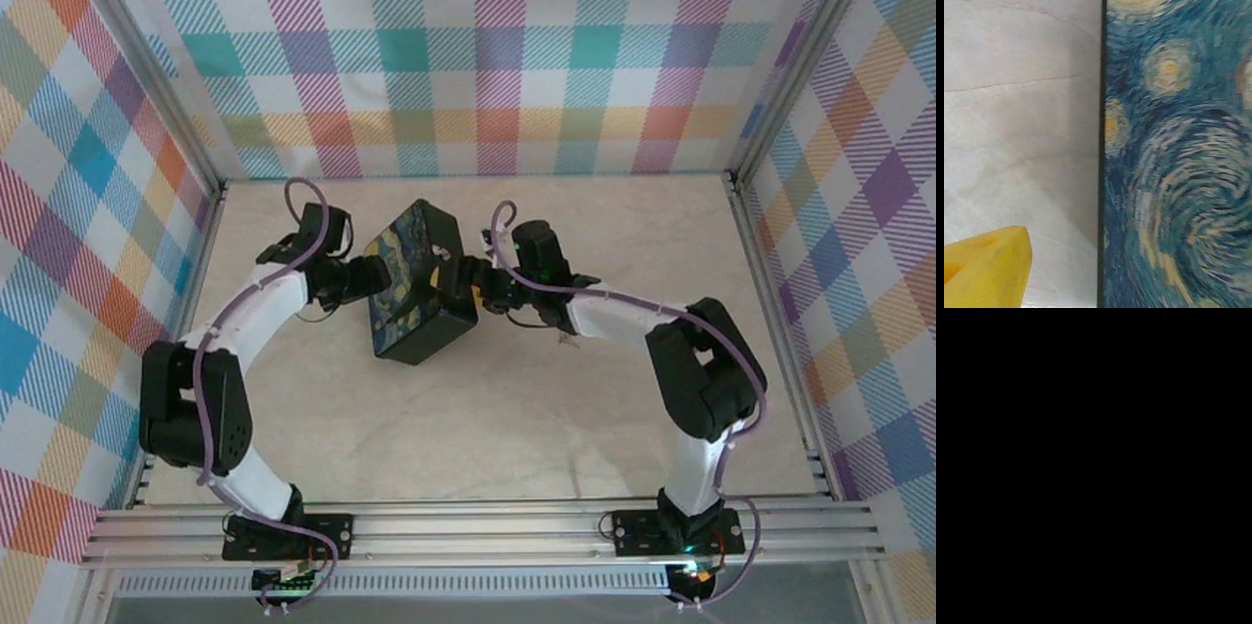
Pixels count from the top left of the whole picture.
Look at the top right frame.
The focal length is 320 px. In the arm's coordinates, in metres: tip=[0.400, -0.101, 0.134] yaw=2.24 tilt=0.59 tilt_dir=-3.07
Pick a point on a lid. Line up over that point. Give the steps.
Lid: at (1235, 129)
Spot straight below the gripper: (1077, 184)
Offset right in the image ≈ 0.037 m
Offset up in the image ≈ 0.033 m
Image right, in the arm's axes = (cos(yaw), sin(yaw)) = (cos(2.24), sin(2.24)) = (-0.620, 0.784)
Image up, in the arm's axes = (-sin(yaw), cos(yaw)) = (-0.784, -0.620)
Move = offset right * image right + offset up * image up = 0.037 * (-0.620, 0.784) + 0.033 * (-0.784, -0.620) = (-0.049, 0.009) m
Goal = tip + move = (0.400, -0.101) + (-0.049, 0.009) = (0.351, -0.092) m
Distance to move = sqrt((-0.049)^2 + 0.009^2) = 0.050 m
Already lined up (within 0.02 m)? 0.050 >= 0.02, so no
